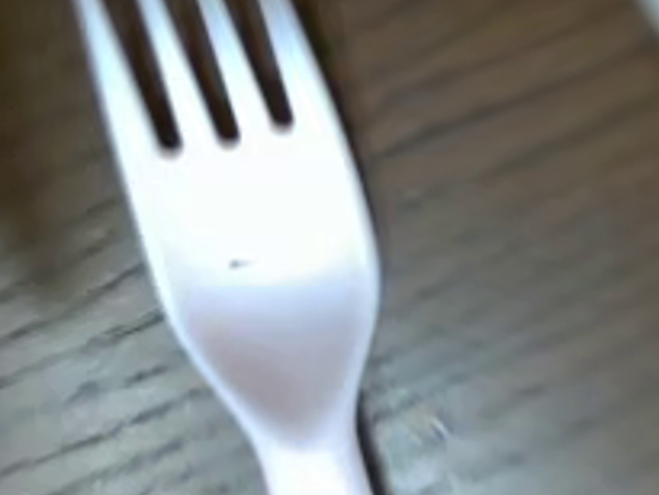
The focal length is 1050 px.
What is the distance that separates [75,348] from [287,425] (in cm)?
2.7

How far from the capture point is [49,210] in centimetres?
12.0

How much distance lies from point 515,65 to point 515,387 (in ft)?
0.131

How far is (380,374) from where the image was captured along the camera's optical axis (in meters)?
0.128

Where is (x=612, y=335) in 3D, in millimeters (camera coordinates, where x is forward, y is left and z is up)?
(125, -35, -11)

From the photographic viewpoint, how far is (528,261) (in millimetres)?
122

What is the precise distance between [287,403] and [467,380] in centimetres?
2.2

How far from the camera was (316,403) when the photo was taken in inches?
5.07

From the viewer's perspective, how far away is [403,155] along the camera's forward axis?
11.7 centimetres

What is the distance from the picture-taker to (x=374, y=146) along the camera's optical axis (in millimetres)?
117

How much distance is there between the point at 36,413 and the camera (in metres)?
0.130

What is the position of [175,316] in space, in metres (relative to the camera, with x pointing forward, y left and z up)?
(0.123, 0.018, -0.008)

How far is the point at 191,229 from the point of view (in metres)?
0.119

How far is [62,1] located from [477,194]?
49 mm

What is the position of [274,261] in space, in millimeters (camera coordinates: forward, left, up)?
(121, 6, -2)

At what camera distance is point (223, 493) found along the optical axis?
134mm

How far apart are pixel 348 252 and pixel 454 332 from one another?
1.7 centimetres

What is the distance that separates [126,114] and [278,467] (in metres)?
0.048
